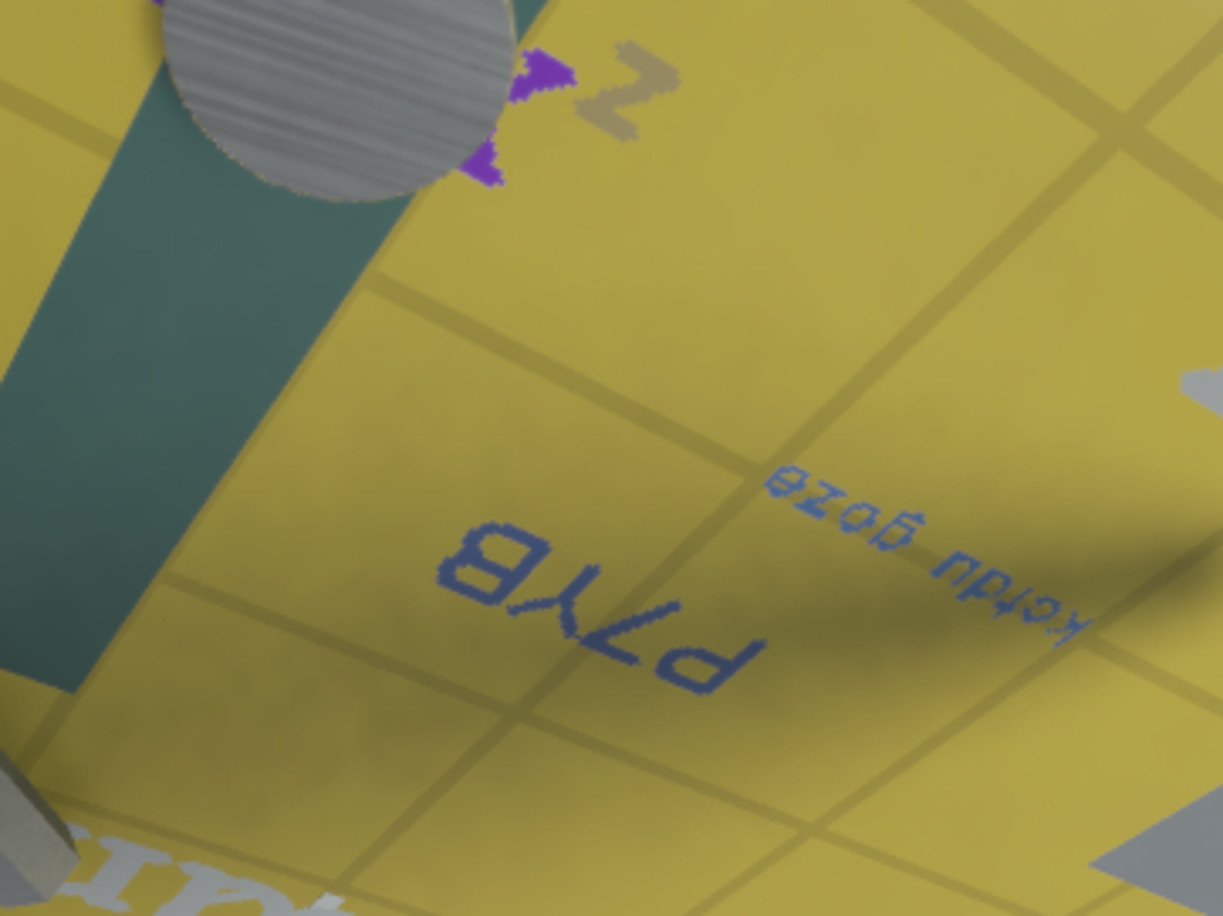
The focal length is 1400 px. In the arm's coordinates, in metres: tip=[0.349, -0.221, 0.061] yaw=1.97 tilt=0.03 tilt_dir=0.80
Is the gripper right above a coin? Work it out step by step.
Coin: pixel (339, 32)
Going straight down, the gripper lands at: (634, 539)
Offset right in the image ≈ -0.019 m
Offset up in the image ≈ 0.042 m
Image right, in the arm's axes = (cos(yaw), sin(yaw)) = (cos(1.97), sin(1.97)) = (-0.389, 0.921)
Image up, in the arm's axes = (-sin(yaw), cos(yaw)) = (-0.921, -0.389)
Move = offset right · image right + offset up · image up = -0.019 · (-0.389, 0.921) + 0.042 · (-0.921, -0.389) = (-0.031, -0.034) m
Goal = tip + move = (0.349, -0.221) + (-0.031, -0.034) = (0.318, -0.255) m
Distance to move = √((-0.031)² + (-0.034)²) = 0.046 m
Lined up (within 0.02 m)? 0.046 ≥ 0.02, so no
